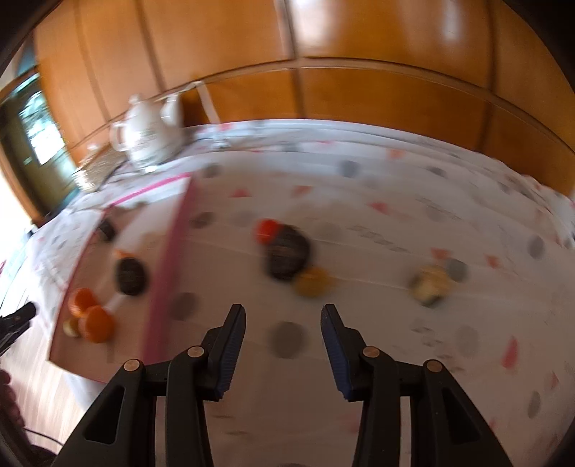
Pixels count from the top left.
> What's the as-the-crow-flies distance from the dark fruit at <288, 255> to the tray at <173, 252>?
5.0 inches.
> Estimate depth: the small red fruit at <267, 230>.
8.7 inches.
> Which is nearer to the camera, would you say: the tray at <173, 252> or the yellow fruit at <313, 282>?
The yellow fruit.
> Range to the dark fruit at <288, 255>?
7.5 inches.
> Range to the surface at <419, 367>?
2.6 inches.
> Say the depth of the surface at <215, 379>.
2.6 inches.
